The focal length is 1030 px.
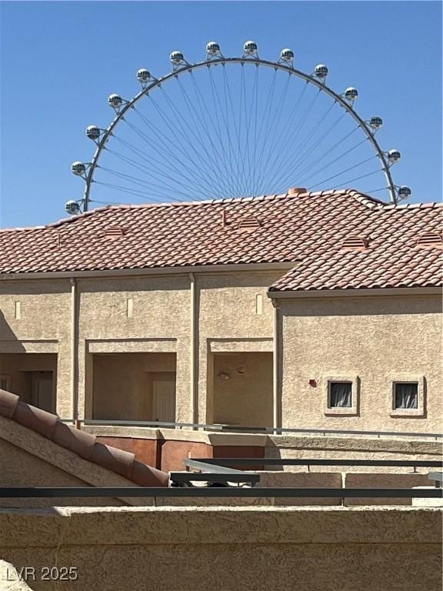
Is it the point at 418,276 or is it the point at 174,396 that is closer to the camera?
the point at 418,276

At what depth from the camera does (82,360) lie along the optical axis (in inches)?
1118

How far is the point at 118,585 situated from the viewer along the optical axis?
675 cm

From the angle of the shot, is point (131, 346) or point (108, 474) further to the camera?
point (131, 346)

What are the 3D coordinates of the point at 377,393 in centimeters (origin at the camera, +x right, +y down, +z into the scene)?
(346, 218, 2297)

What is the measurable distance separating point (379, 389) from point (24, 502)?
16.4 m

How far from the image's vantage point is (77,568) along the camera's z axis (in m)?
6.70

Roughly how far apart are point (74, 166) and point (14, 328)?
22271mm

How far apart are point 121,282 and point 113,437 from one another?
550cm

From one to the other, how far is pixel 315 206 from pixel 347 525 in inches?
893

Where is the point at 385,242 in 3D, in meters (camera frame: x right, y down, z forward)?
(4.08, -1.31, 25.70)

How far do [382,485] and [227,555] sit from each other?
7.02m

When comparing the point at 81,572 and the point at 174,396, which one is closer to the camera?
the point at 81,572

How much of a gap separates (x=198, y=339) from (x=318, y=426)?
15.3 ft

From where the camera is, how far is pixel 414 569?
7078 mm

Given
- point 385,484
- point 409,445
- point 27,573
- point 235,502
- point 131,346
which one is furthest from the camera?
point 131,346

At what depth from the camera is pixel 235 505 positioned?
8062 millimetres

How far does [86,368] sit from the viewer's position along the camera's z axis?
28.4 meters

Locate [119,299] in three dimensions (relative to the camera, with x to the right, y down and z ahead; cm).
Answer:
(-276, 11, 2802)

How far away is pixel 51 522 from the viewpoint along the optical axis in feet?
21.9

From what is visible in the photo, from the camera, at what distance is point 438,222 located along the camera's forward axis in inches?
1024

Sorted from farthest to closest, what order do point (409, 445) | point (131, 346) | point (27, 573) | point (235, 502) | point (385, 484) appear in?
point (131, 346)
point (409, 445)
point (385, 484)
point (235, 502)
point (27, 573)

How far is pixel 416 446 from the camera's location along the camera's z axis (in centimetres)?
1939
